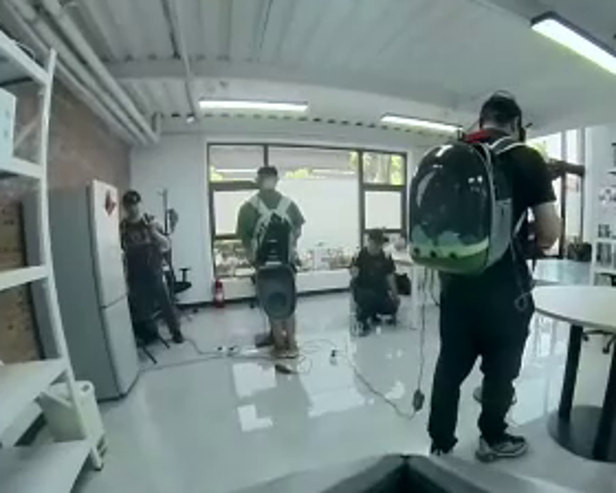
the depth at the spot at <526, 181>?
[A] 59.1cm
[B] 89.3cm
[B] 89.3cm
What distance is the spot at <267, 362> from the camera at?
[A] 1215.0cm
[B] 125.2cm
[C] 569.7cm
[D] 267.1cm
[D] 267.1cm
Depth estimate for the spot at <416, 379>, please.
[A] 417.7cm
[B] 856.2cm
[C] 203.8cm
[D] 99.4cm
[C] 203.8cm
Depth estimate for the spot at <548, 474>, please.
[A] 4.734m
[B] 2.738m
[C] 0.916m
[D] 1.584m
[C] 0.916m
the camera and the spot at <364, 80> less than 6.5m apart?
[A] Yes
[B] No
[A] Yes
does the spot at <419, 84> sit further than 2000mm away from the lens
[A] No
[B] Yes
[B] Yes
